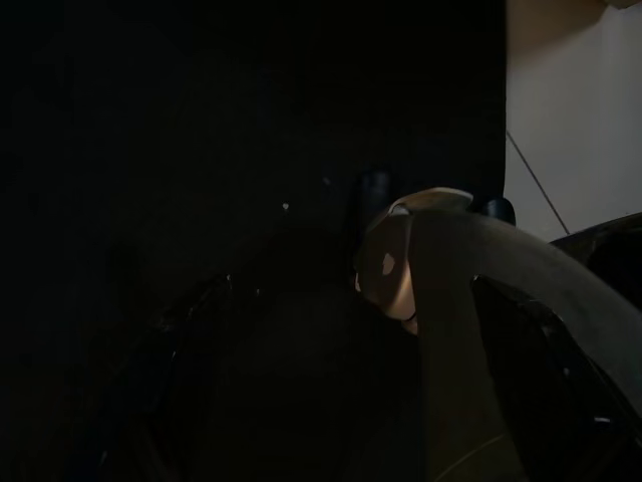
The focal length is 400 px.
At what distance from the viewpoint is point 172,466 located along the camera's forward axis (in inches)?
2.74

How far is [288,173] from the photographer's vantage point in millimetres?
610

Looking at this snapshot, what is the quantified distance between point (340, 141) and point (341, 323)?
28.7cm

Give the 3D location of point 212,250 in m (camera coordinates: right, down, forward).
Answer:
(-0.170, 0.013, 0.624)

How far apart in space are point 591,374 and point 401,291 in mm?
246

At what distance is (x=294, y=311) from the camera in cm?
64.8

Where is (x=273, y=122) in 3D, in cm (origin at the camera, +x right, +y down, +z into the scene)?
(-7.2, -17.6, 59.3)

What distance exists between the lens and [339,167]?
60.6 cm

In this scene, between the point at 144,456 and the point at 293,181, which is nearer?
the point at 144,456

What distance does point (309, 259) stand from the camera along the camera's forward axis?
2.089ft

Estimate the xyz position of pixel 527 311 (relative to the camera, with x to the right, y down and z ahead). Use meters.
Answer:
(0.045, 0.015, 0.088)

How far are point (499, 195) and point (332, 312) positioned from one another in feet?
1.059

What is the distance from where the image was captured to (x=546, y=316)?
0.085 meters

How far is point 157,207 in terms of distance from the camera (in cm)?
60.0

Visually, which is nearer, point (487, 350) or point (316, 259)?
point (487, 350)

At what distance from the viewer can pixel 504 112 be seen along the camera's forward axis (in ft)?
2.022

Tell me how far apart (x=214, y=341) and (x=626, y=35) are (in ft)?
2.569

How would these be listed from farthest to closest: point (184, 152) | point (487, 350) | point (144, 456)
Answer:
1. point (184, 152)
2. point (487, 350)
3. point (144, 456)

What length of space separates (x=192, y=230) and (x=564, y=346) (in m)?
0.592

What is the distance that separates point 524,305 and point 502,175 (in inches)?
23.74

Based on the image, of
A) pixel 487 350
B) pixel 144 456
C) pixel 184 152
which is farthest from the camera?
pixel 184 152

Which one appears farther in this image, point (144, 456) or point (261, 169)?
point (261, 169)

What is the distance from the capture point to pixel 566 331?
81 mm
